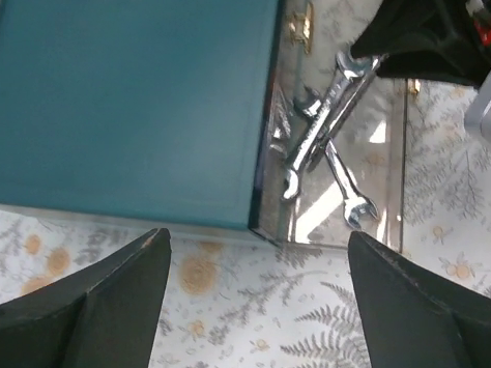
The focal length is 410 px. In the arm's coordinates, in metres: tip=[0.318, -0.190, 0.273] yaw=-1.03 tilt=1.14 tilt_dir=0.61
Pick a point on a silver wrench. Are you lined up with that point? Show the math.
Silver wrench: pixel (351, 69)
Where the gripper would land if lowered vertically: (300, 275)
Error right in the image ~ 0.058 m
Error up in the image ~ 0.213 m
Image right, in the arm's axes = (cos(yaw), sin(yaw)) = (cos(-1.03), sin(-1.03)) = (0.515, -0.857)
Image up, in the arm's axes = (-sin(yaw), cos(yaw)) = (0.857, 0.515)
Move = error right * image right + error up * image up = 0.058 * (0.515, -0.857) + 0.213 * (0.857, 0.515) = (0.212, 0.060) m
Target = tip + move = (0.318, -0.190) + (0.212, 0.060) = (0.530, -0.130) m
Distance to move = sqrt(0.212**2 + 0.060**2) = 0.220 m
Lined up (within 0.02 m)? 0.220 >= 0.02, so no
